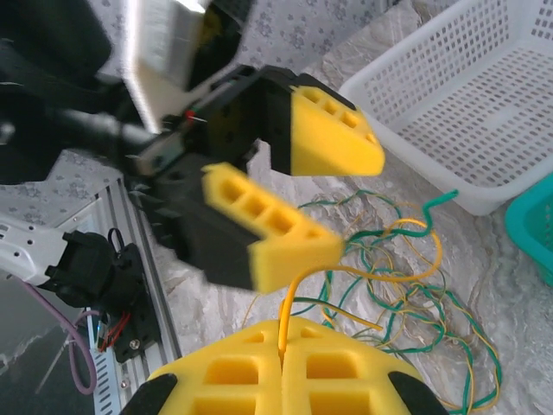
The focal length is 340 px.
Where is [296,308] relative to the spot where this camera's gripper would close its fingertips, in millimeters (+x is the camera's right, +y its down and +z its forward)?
(23, 91, 330)

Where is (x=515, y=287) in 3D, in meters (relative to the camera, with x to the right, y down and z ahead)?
(0.247, 0.083, 0.346)

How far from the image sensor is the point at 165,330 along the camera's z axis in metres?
0.478

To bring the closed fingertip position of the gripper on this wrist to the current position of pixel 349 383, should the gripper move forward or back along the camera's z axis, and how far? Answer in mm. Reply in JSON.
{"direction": "back", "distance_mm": 33}

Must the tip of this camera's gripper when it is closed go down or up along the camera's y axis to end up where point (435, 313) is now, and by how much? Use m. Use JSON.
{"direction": "down", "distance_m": 0.079}

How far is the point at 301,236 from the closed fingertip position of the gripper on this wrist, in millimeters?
47

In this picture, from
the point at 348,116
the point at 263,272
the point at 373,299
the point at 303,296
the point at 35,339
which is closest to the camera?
the point at 263,272

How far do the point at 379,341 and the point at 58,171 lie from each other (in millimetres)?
668

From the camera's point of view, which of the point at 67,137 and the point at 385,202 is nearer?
the point at 67,137

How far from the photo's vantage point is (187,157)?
15.0cm

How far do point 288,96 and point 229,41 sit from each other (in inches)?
1.84

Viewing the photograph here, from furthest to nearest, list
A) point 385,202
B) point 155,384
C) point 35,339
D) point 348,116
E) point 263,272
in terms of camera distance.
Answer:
point 35,339 > point 385,202 > point 348,116 > point 263,272 > point 155,384

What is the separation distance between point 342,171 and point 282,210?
0.248 feet

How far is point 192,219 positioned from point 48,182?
2.293 feet

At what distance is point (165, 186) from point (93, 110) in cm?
7.7

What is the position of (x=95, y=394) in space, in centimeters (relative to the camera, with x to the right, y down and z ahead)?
(-25.3, 25.9, 46.3)

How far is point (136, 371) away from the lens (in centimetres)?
46.1

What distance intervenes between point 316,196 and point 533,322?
0.294 m

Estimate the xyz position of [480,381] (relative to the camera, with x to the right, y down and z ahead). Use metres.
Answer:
(0.192, 0.164, 0.315)

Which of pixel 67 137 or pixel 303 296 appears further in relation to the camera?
pixel 303 296

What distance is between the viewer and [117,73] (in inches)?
24.04

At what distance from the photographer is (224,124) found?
0.559 ft

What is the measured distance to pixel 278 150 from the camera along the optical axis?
0.214 m

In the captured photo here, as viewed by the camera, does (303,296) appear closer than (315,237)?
No

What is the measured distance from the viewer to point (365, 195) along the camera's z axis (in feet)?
1.566

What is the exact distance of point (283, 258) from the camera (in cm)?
12.9

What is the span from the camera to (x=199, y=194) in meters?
0.131
